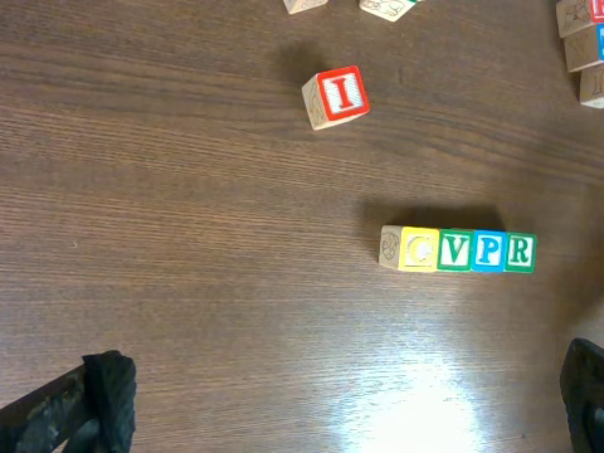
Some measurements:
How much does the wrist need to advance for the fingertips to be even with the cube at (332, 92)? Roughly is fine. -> About 0.19 meters.
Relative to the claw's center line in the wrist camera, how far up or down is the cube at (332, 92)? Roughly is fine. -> Up by 0.04 meters.
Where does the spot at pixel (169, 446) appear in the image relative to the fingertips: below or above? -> Below.
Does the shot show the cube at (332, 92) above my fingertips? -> Yes.
